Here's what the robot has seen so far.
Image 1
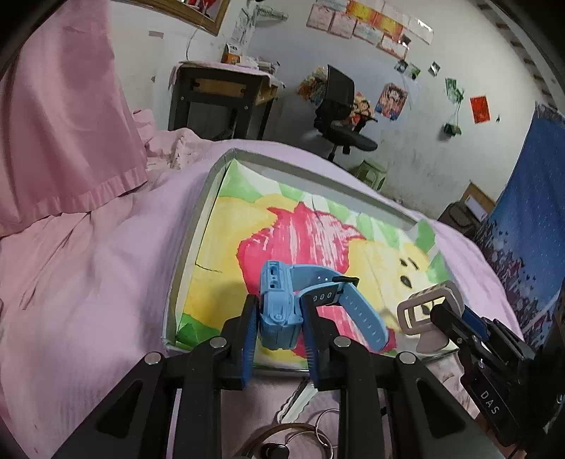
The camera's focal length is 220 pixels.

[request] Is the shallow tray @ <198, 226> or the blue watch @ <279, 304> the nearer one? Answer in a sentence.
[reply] Weighing the shallow tray @ <198, 226> against the blue watch @ <279, 304> for camera distance, the nearer is the blue watch.
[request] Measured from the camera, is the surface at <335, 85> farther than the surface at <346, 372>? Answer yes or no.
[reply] yes
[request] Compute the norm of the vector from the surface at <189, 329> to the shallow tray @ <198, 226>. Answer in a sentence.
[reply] The segment joining the surface at <189, 329> and the shallow tray @ <198, 226> has a length of 8.2 cm.
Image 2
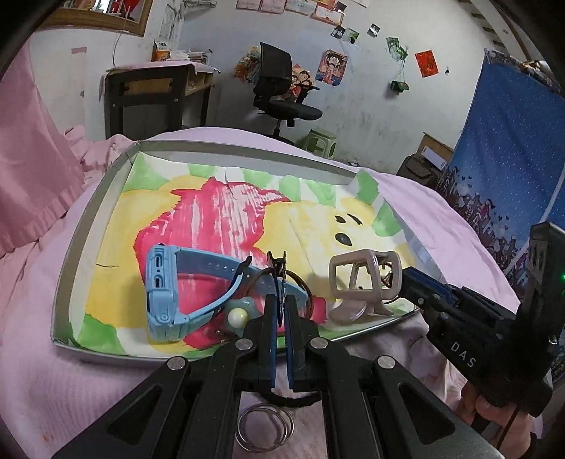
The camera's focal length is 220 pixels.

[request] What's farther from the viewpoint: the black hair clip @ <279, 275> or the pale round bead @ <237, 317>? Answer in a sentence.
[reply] Measured from the camera, the farther of the black hair clip @ <279, 275> and the pale round bead @ <237, 317> is the black hair clip.
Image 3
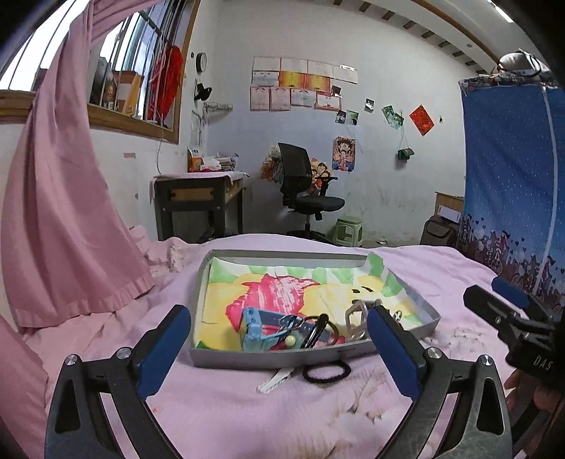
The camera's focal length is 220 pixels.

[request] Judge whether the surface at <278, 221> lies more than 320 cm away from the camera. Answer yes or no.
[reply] no
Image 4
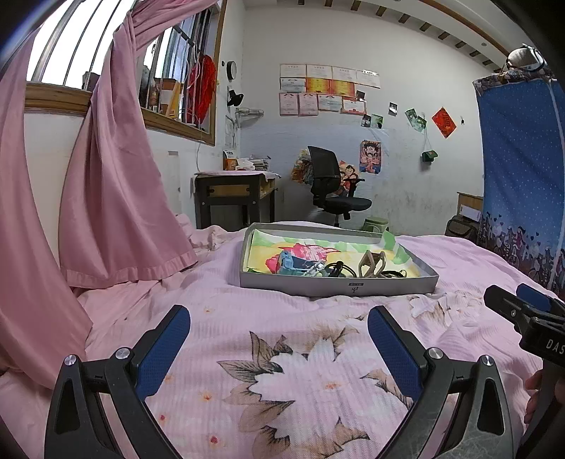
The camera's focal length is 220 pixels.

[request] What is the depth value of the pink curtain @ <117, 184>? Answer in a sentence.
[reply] The image puts the pink curtain @ <117, 184> at a depth of 41.0 cm.
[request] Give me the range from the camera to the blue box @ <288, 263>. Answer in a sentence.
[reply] Seen from the camera, the blue box @ <288, 263> lies at a depth of 31.2 cm.
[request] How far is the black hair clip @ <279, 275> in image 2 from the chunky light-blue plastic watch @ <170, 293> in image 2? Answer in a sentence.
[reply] Between the black hair clip @ <279, 275> in image 2 and the chunky light-blue plastic watch @ <170, 293> in image 2, the distance is 7.7 cm.
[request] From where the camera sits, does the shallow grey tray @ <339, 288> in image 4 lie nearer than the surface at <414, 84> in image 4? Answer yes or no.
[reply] yes
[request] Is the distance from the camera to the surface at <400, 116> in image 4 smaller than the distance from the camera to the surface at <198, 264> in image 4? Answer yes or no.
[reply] no
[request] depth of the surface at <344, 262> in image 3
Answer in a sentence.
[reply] The estimated depth of the surface at <344, 262> in image 3 from the camera is 46.6 cm.
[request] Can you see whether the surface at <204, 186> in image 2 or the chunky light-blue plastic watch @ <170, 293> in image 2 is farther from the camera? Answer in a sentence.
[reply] Seen from the camera, of the surface at <204, 186> in image 2 and the chunky light-blue plastic watch @ <170, 293> in image 2 the further one is the surface at <204, 186> in image 2.
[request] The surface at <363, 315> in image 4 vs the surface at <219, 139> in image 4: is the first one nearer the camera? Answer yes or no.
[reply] yes
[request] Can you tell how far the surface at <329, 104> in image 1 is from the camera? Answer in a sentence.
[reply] The camera is separated from the surface at <329, 104> in image 1 by 132.2 cm.
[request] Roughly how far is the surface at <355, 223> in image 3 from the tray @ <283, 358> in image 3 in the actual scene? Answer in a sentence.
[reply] Taking depth into account, the surface at <355, 223> in image 3 and the tray @ <283, 358> in image 3 are 203.1 cm apart.
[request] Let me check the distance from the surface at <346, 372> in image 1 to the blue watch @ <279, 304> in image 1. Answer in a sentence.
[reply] The straight-line distance between the surface at <346, 372> in image 1 and the blue watch @ <279, 304> in image 1 is 4.7 cm.
